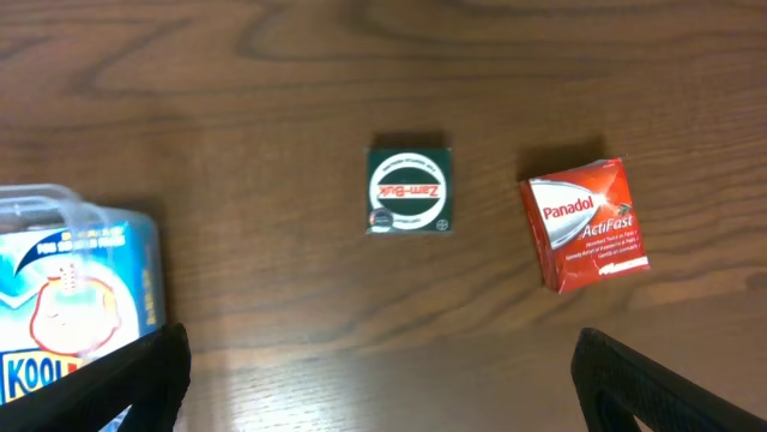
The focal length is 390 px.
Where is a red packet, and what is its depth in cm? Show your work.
Location: (579, 205)
Opposite edges: (569, 171), (598, 280)
Apparent span = √((598 - 569)² + (280 - 171)²) = 113 px
Actual span ≈ 8.1 cm
Distance from the camera = focal length · actual span / apparent span = 390 · 8.1 / 113 = 28.0 cm
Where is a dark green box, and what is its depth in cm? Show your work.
Location: (409, 173)
Opposite edges: (368, 191), (451, 191)
Apparent span = 451 - 368 = 83 px
Actual span ≈ 6.1 cm
Distance from the camera = focal length · actual span / apparent span = 390 · 6.1 / 83 = 28.7 cm
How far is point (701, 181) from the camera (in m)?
0.318
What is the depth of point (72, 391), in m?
0.062
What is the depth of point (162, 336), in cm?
8.4
